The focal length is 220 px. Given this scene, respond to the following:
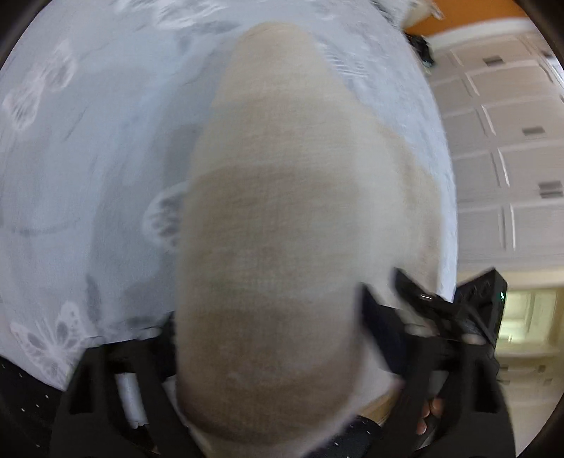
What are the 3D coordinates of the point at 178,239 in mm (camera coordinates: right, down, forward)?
(-55, 6, 106)

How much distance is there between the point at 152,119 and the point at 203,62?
0.204ft

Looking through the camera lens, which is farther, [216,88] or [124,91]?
[216,88]

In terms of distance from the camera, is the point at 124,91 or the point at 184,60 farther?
the point at 184,60

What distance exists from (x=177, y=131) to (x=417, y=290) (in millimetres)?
205

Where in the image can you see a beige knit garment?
[274, 218]

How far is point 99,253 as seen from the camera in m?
0.08

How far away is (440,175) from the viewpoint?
1.664 ft

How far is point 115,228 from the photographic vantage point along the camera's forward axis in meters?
0.09

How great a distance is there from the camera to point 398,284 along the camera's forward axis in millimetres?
155

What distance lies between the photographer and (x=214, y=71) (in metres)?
0.12

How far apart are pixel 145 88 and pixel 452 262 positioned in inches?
32.56

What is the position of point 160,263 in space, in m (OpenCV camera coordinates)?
(-0.063, 0.018, 0.099)

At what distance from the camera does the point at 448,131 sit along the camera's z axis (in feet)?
3.90

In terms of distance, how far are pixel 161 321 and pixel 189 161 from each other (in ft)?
0.30

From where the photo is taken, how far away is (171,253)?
10.3cm

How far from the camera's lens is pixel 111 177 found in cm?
8.5

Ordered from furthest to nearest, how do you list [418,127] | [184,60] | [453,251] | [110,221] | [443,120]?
[443,120]
[453,251]
[418,127]
[184,60]
[110,221]
